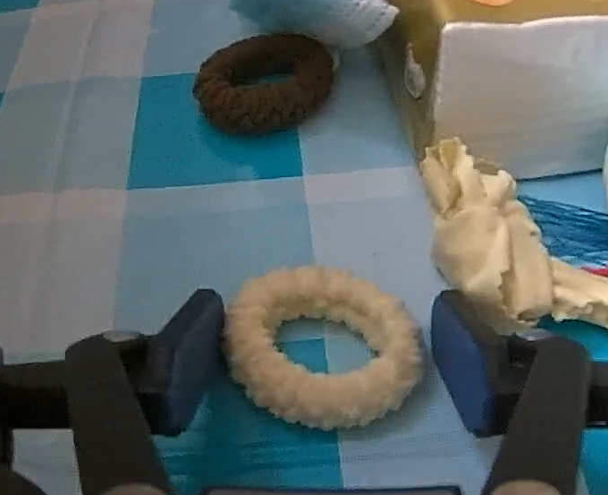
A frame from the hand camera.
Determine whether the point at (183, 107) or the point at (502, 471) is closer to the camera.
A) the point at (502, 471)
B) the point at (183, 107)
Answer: A
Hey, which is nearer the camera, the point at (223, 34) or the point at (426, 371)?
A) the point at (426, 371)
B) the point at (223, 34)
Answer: A
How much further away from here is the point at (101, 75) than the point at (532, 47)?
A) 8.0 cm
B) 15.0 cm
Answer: A
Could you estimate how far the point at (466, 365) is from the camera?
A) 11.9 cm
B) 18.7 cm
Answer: A
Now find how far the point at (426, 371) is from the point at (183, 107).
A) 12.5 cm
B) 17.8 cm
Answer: A
